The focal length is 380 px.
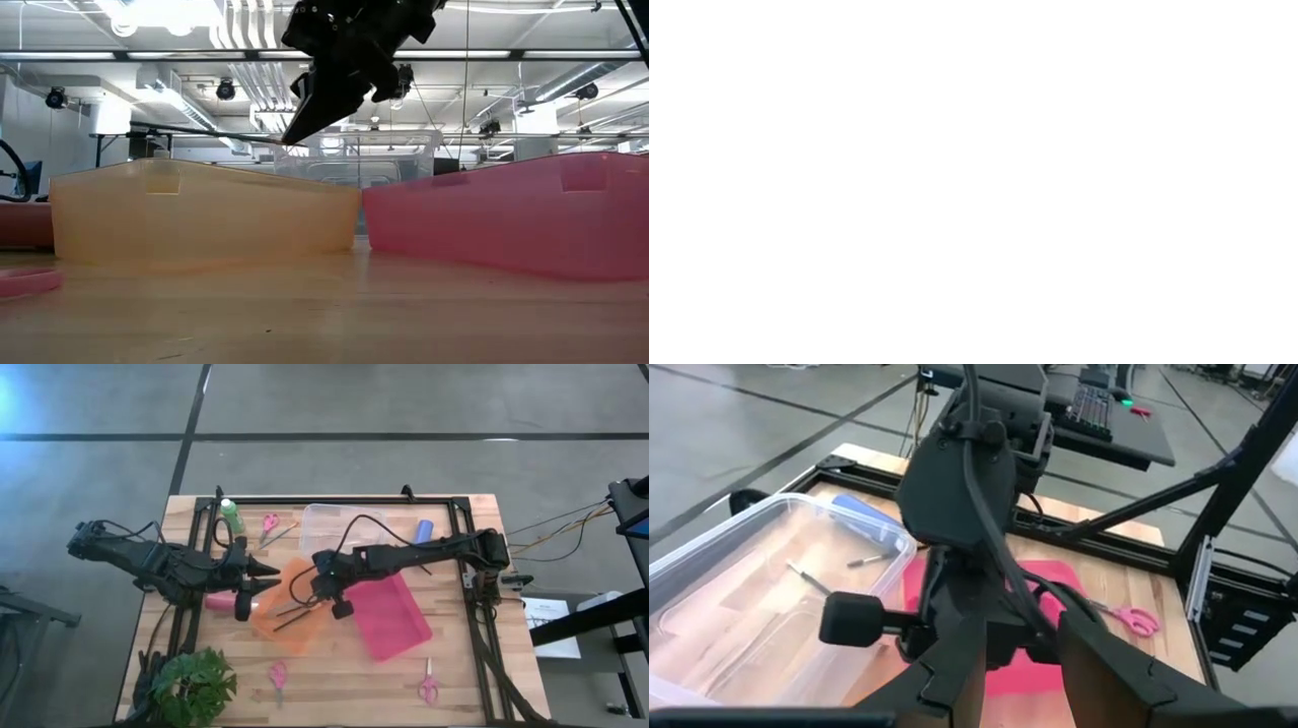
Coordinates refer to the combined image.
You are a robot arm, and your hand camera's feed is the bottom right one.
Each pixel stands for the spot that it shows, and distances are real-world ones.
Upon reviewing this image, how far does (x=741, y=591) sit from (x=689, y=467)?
225.3 centimetres

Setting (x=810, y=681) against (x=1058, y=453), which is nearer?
(x=810, y=681)

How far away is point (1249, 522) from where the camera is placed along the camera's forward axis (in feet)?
9.507

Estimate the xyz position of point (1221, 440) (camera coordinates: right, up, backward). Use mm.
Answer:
(2680, 1141, -3999)

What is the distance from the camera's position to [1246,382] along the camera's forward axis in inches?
209.41

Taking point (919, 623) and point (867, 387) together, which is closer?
point (919, 623)

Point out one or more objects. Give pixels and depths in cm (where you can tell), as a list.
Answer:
- black knob [851,617]: 24.7 cm
- clear bin [753,596]
- wooden counter [1138,593]: 65.8 cm
- pink bin [1026,677]: 47.7 cm

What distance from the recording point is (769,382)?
346.5 centimetres

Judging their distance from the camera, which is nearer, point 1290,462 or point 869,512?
point 869,512

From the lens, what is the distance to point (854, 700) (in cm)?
42.5

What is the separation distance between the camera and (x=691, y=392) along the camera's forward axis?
9.951ft

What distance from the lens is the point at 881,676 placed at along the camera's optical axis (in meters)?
0.453

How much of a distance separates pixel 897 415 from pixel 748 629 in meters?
3.217

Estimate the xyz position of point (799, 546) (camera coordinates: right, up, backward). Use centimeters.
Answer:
(-27.3, 0.0, -60.7)

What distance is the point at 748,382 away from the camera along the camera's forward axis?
338.2cm

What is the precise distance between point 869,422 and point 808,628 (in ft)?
9.756

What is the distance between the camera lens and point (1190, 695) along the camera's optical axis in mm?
59

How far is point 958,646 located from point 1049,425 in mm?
243
